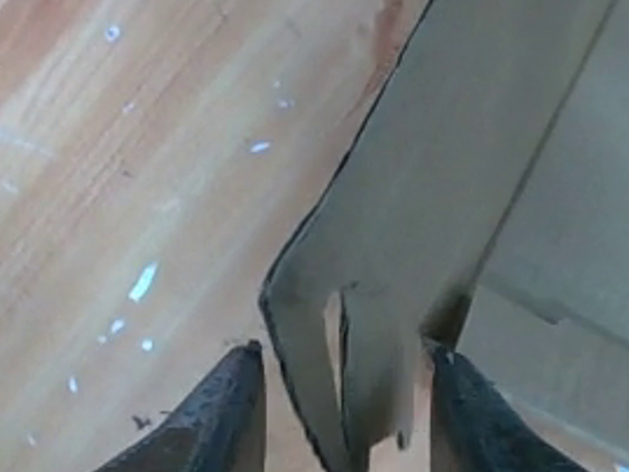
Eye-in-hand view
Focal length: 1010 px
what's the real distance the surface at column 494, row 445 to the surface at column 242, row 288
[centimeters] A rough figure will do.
12cm
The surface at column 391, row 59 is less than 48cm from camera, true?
yes
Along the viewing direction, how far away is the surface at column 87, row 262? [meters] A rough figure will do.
0.22m
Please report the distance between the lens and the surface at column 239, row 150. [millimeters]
219mm
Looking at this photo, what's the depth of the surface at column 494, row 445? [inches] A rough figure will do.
4in
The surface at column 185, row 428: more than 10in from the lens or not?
no
